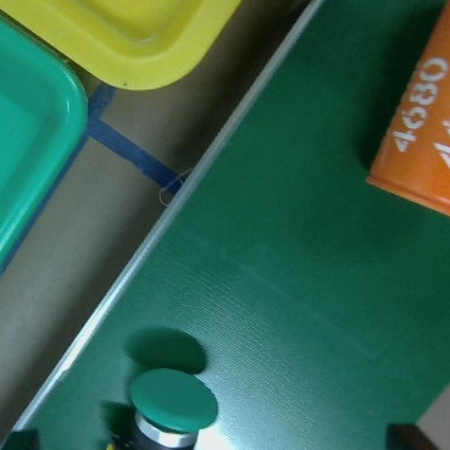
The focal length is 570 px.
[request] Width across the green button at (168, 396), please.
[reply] 25 millimetres.
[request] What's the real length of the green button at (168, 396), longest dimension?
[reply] 40 millimetres.
